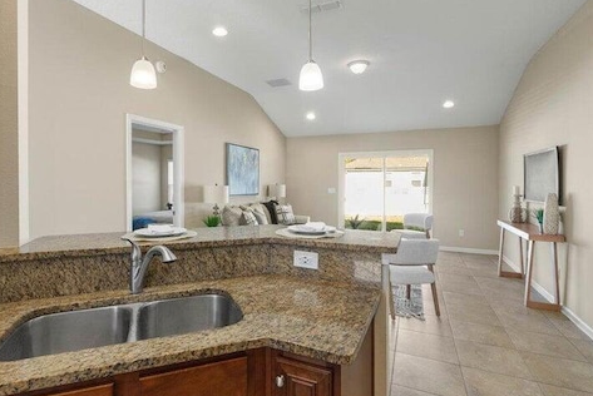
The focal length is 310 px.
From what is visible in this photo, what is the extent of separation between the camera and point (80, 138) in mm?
2888

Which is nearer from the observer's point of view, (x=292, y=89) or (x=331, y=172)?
(x=292, y=89)

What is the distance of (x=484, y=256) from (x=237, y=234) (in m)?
5.71

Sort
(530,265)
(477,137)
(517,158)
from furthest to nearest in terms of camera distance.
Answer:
(477,137) → (517,158) → (530,265)

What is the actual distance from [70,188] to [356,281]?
2.87m

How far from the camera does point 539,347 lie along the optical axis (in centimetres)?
275

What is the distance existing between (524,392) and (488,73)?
4.11m

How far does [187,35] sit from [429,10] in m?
2.72

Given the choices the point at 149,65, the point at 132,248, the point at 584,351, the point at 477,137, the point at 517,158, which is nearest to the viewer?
the point at 132,248

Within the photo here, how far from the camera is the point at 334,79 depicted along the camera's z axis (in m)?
4.93

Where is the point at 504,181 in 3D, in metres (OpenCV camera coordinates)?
(3.52, -0.32, 5.69)

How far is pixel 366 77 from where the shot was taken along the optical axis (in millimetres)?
4812

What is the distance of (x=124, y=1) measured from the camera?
9.25 ft

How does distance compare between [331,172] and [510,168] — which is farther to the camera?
[331,172]

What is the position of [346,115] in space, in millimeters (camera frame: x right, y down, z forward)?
(963, -1685, 6287)

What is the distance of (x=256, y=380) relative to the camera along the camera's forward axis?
3.23ft

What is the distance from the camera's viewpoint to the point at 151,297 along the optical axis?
1234mm

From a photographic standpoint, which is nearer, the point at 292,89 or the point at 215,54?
the point at 215,54

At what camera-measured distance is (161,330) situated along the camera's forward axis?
1.27m

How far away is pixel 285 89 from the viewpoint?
218 inches

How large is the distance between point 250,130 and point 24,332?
17.4ft

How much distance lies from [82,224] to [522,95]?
5962 millimetres

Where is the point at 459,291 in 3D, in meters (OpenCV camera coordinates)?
(1.95, 1.12, 4.07)
